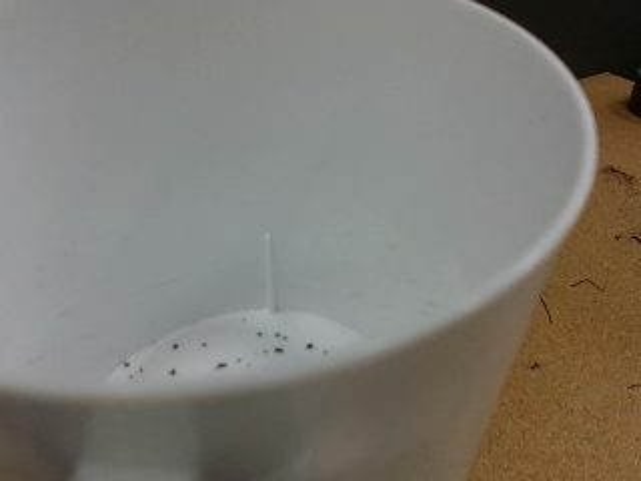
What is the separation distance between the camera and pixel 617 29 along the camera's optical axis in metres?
0.926

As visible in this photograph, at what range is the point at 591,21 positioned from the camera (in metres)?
0.886

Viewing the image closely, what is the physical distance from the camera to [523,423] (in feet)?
1.349

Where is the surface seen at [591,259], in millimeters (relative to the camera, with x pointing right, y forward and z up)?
(239, 564, -18)

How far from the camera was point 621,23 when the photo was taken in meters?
0.924

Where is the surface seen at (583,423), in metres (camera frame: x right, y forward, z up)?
(0.169, 0.411, -0.122)

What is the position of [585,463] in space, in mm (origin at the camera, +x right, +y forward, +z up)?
(159, 386, -140)

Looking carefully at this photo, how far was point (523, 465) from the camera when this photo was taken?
15.14 inches

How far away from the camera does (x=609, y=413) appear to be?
1.374ft

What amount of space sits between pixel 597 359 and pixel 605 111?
500 mm

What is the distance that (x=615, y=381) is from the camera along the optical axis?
0.442 meters

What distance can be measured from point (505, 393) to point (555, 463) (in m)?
0.059

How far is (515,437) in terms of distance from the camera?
40.2 centimetres

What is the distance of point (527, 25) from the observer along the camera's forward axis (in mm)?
817
